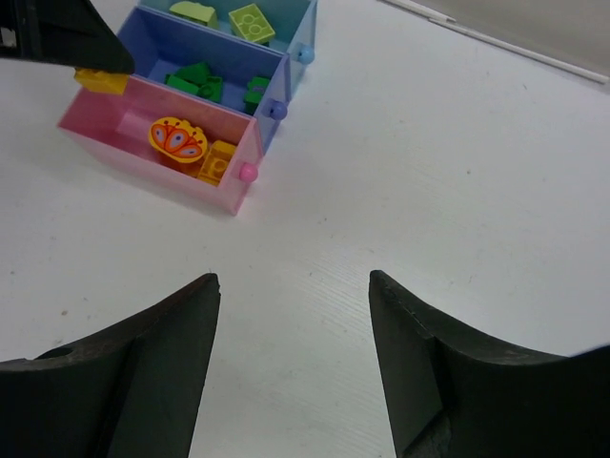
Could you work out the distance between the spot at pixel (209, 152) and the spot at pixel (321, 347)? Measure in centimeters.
22.2cm
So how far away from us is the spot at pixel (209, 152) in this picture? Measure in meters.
0.381m
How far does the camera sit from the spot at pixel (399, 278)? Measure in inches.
14.8in
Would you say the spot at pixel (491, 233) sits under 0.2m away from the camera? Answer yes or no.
No
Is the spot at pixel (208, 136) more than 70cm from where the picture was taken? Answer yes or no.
No
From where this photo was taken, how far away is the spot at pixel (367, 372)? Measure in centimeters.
35.1cm
